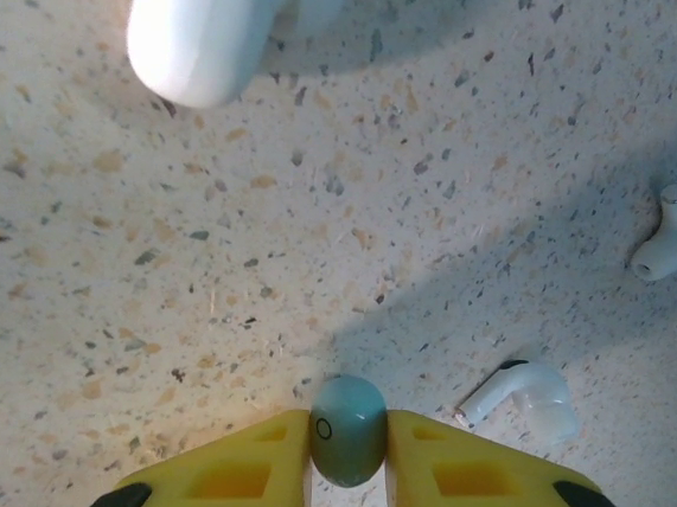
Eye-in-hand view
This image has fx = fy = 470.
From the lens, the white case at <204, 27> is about 47 mm away.
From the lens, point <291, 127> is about 70 mm away.
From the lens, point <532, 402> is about 131 mm away.
